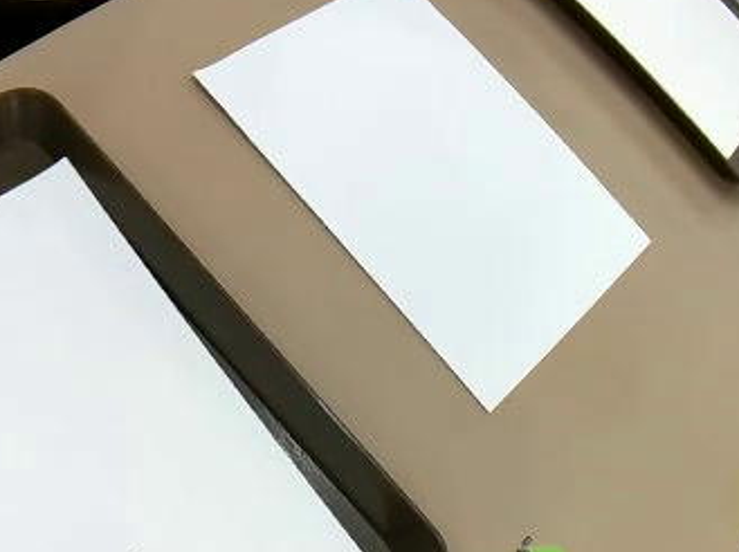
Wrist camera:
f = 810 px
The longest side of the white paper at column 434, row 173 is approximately 29.3 centimeters.
